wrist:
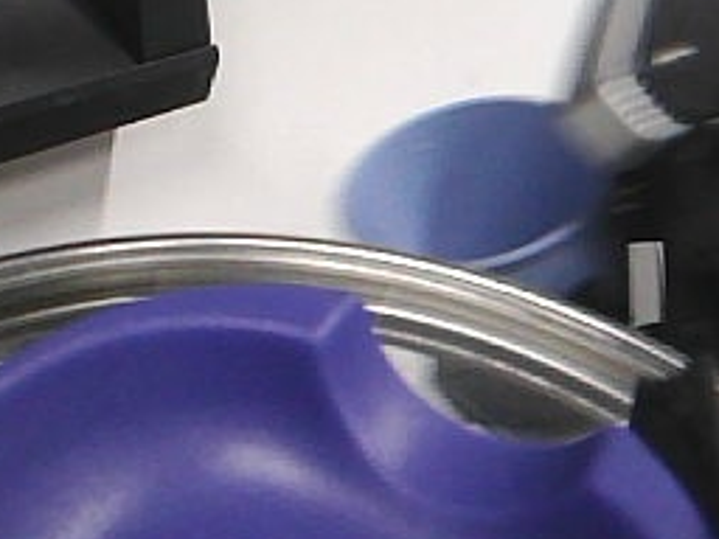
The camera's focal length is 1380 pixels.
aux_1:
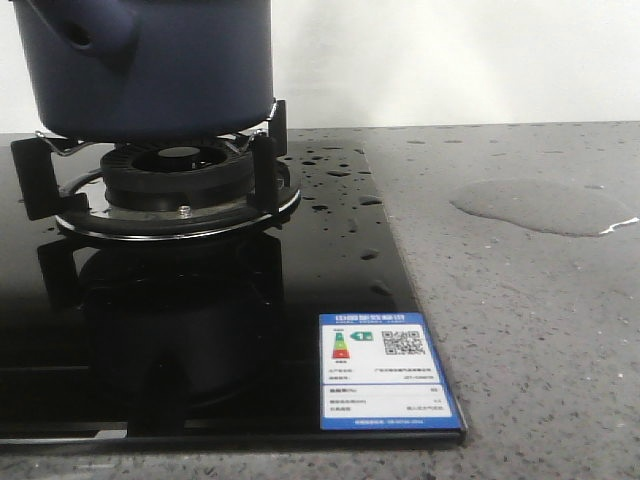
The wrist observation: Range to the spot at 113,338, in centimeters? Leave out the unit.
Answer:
10
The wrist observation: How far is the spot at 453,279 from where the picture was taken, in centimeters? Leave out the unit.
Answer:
17
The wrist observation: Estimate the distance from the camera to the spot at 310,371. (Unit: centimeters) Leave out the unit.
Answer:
10
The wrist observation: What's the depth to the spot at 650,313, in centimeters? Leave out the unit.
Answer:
38
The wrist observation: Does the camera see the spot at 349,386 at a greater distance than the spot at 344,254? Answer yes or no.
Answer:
no
